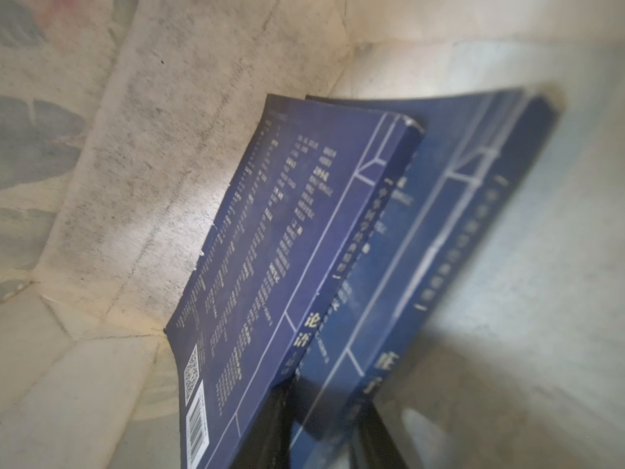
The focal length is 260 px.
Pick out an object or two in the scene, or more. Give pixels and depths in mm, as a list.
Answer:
- barcoded book (277, 252): 109 mm
- blurred book (419, 252): 69 mm

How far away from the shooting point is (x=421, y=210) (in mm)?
71

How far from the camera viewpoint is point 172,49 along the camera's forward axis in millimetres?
131

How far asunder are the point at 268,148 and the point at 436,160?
0.090 m

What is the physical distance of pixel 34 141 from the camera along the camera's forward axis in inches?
5.05

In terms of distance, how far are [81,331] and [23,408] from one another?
0.044 metres

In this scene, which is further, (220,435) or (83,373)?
(83,373)

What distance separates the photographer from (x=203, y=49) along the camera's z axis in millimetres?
134

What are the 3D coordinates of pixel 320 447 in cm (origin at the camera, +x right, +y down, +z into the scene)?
(0.2, 5.9, 7.6)

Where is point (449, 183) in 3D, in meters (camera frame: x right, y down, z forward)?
(0.034, -0.012, 0.065)

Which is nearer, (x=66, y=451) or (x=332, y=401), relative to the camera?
(x=332, y=401)

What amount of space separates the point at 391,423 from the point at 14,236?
20.0 centimetres

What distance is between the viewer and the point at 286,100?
5.23 inches

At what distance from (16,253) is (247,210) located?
0.420ft

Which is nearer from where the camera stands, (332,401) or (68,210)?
(332,401)

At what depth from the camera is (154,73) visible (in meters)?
0.133

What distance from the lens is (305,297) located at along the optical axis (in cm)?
9.0

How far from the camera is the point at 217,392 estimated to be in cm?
11.2
